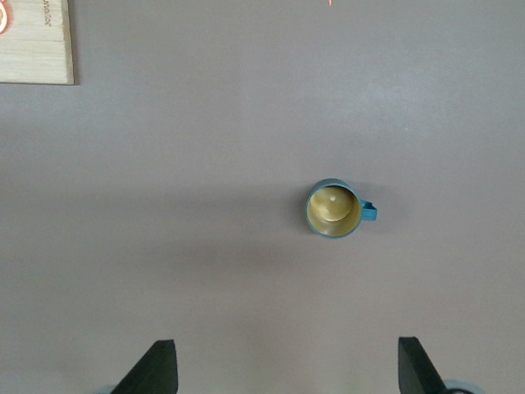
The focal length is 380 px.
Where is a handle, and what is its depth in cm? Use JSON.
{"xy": [369, 211], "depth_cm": 58.0}
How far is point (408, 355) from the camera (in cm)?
13.3
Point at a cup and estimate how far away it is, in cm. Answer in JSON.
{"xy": [334, 208], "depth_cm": 63.1}
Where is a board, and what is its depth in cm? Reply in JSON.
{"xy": [34, 25], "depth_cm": 59.4}
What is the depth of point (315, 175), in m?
0.629
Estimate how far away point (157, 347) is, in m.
0.142
